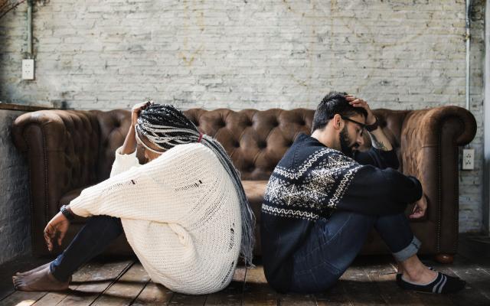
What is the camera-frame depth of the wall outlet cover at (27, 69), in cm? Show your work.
Edges: (28, 58), (28, 80)
Real size across the line of sight ~ 15.5 cm
Apparent size = 80 - 58 = 22 px
Focal length ~ 450 px
Depth = focal length * real size / apparent size = 450 * 15.5 / 22 = 317.0 cm
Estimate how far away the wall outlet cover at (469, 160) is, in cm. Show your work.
Edges: (468, 148), (468, 170)
Real size across the line of sight ~ 15.5 cm
Apparent size = 170 - 148 = 22 px
Depth = focal length * real size / apparent size = 450 * 15.5 / 22 = 317.0 cm
